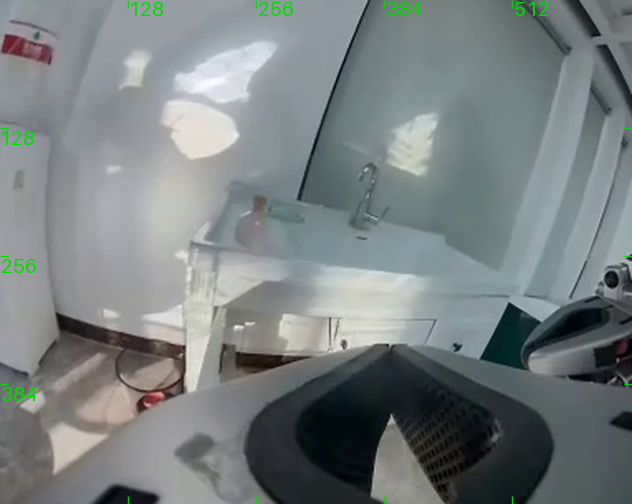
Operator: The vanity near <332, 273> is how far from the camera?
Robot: About 20.2 inches.
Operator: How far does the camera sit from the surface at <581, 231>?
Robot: About 60.7 inches.
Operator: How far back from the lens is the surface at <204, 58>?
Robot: About 28.2 inches.
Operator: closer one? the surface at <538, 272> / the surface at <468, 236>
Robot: The surface at <468, 236>.
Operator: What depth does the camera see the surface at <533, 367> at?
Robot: About 5.8 inches.
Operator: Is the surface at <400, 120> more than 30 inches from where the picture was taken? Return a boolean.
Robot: True
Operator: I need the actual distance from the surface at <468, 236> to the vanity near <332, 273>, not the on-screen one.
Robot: About 48.0 inches.
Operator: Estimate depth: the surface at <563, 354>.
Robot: About 5.1 inches.
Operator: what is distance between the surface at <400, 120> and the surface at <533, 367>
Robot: About 45.5 inches.
